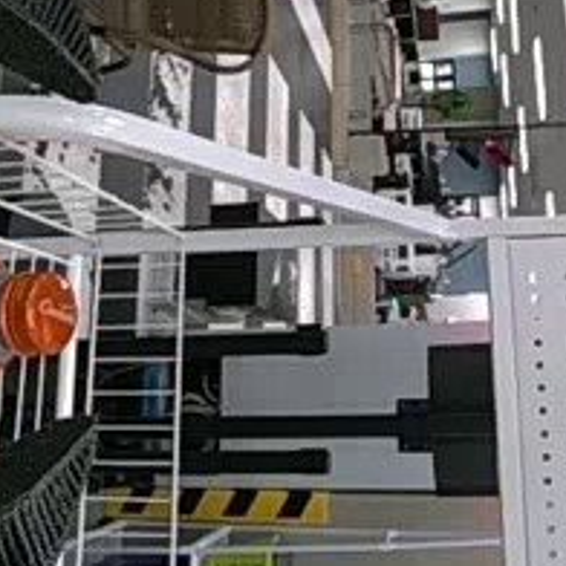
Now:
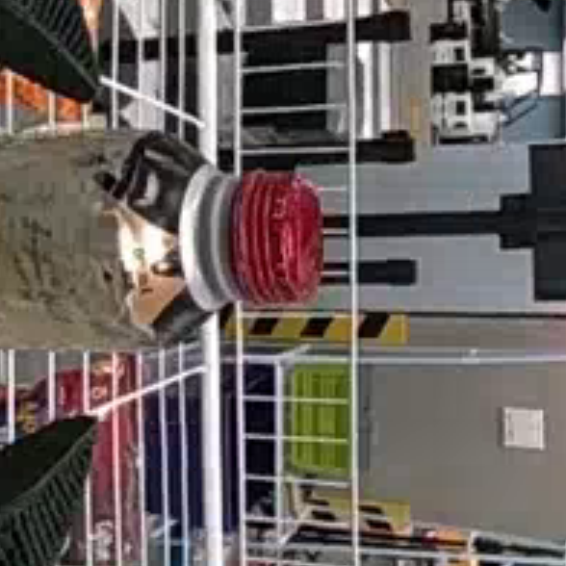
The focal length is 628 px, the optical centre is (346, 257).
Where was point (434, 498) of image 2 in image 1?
out of view
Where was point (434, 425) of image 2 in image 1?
out of view
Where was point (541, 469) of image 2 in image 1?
out of view
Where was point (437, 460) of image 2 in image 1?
out of view
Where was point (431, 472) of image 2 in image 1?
out of view
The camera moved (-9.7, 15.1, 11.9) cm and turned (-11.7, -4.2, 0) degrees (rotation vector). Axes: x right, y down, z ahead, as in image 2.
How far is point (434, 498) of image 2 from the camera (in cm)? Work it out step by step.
Match in image 1: out of view, so can't triangulate
Depth by eye ~ 202.8 cm
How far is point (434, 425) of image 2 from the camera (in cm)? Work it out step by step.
Match in image 1: out of view, so can't triangulate
Depth by eye ~ 202.9 cm
